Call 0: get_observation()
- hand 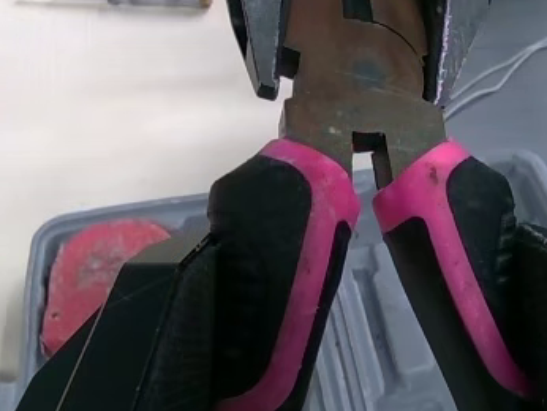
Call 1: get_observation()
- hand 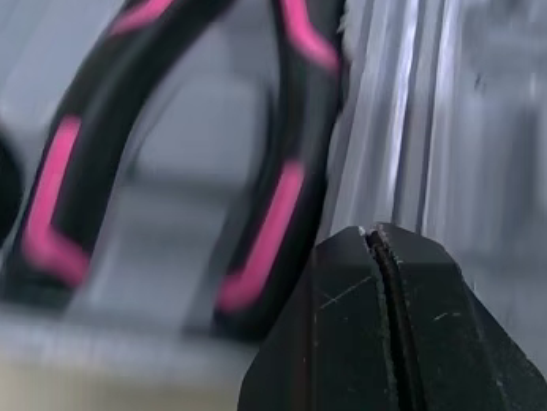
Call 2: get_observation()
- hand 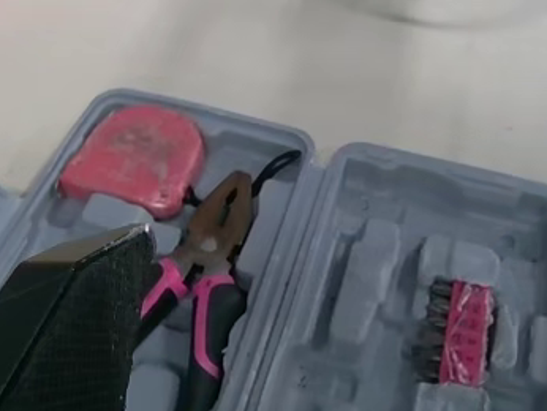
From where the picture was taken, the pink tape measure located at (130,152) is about 0.306 m away.
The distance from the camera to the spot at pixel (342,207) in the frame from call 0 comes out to 0.085 m.
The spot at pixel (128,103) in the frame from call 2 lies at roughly 0.333 m from the camera.
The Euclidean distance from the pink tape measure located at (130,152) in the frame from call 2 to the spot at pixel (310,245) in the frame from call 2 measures 0.100 m.
